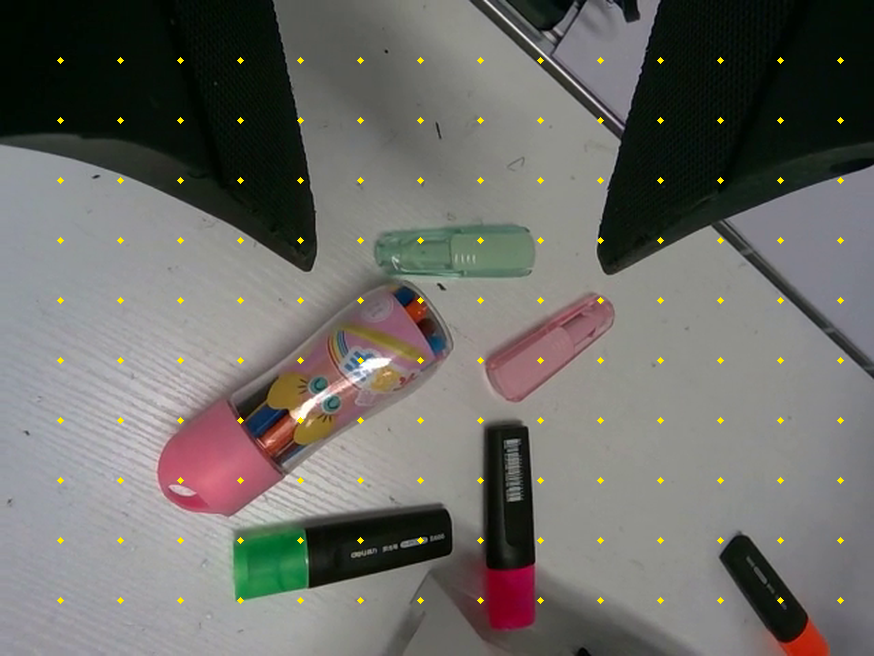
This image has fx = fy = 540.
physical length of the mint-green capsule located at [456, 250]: 8.6 cm
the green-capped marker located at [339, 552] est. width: 2.7 cm
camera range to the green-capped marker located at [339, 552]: 24.8 cm
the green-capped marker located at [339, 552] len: 10.5 cm
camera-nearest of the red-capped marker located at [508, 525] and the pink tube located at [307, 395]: The pink tube
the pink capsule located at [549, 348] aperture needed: 2.7 cm
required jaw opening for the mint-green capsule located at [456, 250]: 2.6 cm
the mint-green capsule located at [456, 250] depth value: 27.4 cm
